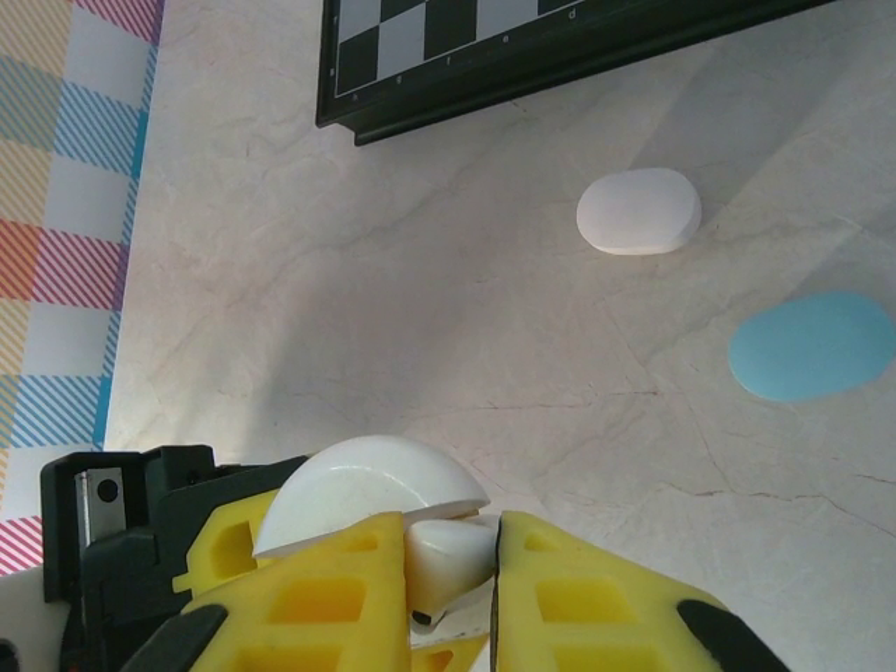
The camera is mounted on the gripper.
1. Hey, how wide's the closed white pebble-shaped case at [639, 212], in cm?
4.2 cm
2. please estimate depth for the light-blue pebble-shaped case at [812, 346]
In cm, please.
22.4 cm
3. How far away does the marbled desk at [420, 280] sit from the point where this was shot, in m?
0.383 m
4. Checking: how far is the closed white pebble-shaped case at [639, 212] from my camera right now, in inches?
10.6 in
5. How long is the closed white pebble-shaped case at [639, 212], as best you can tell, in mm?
60 mm
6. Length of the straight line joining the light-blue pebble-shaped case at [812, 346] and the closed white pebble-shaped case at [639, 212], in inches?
3.8 in
